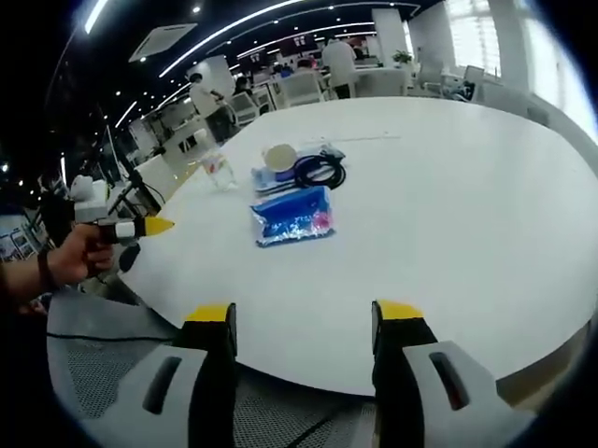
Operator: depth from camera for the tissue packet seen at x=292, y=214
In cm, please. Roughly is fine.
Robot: 33 cm
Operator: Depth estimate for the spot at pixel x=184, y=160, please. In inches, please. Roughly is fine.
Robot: 152 in
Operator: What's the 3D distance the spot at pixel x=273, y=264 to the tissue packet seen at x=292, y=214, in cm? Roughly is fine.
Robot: 9 cm
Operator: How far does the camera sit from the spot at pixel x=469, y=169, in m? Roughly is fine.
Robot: 0.32 m
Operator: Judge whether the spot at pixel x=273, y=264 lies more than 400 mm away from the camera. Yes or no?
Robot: No
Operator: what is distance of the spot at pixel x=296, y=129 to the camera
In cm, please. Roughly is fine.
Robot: 70 cm
